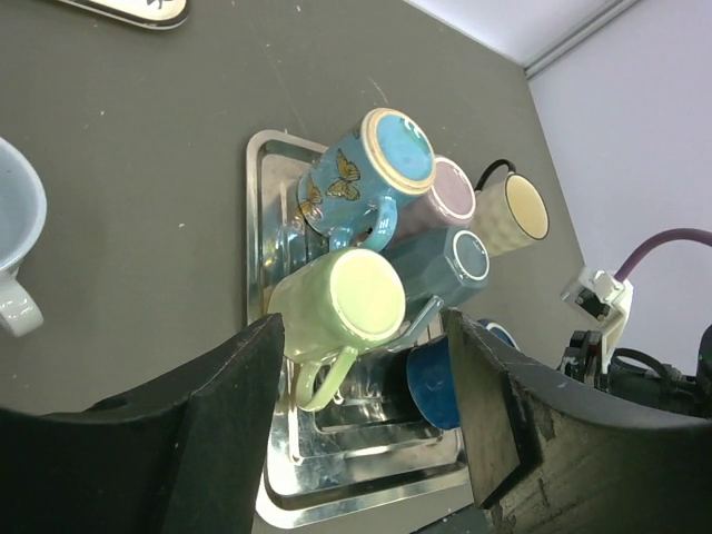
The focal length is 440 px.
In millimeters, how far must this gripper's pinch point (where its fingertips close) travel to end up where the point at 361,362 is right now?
278

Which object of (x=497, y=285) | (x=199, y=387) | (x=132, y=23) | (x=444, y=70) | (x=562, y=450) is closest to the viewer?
(x=562, y=450)

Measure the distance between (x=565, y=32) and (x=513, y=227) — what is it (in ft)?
1.95

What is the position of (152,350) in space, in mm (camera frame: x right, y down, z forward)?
(-150, 60, 311)

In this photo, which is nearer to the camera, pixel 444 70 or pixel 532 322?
pixel 532 322

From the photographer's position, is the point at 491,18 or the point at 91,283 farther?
the point at 491,18

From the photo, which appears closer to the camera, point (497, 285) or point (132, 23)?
point (132, 23)

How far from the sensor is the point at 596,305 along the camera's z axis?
0.33m

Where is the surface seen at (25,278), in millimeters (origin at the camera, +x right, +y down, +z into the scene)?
(-218, 7, 278)

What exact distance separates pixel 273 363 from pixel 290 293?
0.692 ft

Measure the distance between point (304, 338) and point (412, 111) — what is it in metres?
0.39

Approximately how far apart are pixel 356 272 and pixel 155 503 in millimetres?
268

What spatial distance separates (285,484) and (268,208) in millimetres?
236

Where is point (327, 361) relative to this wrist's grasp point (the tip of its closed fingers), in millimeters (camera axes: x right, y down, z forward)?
(-28, 55, 198)

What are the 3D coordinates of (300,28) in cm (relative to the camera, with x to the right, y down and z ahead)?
(-7.2, -28.5, 51.4)

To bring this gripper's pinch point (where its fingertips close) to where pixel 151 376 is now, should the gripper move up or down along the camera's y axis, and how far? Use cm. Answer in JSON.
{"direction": "down", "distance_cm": 5.8}

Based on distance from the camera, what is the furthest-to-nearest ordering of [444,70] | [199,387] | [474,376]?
[444,70]
[474,376]
[199,387]

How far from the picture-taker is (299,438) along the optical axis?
0.36m

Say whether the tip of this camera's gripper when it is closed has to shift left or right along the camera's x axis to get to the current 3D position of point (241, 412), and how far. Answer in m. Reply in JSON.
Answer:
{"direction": "left", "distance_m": 0.029}

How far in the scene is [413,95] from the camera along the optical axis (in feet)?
2.01

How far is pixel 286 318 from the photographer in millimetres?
344

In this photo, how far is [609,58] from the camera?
32.11 inches

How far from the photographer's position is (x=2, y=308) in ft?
0.66

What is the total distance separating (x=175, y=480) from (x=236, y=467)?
3.3 cm

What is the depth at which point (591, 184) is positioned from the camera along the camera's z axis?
2.732 ft

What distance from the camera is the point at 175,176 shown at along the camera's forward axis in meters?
0.36

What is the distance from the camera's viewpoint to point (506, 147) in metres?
0.74
